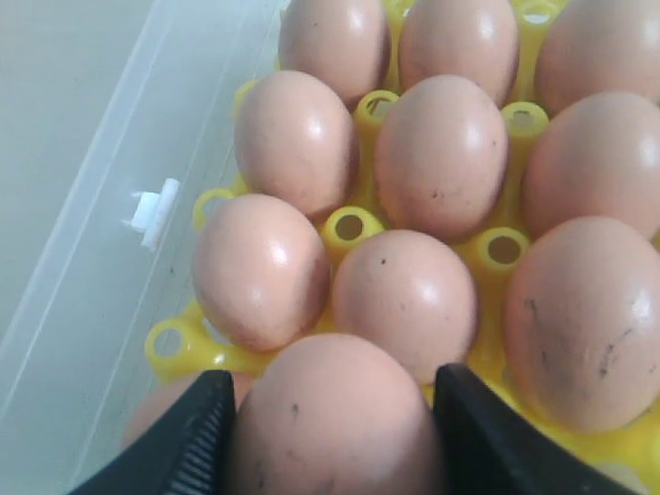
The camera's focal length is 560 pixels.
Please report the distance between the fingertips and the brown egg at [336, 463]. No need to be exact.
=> 3 cm
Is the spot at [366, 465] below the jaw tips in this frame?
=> yes
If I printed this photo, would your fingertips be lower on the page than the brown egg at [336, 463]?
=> no
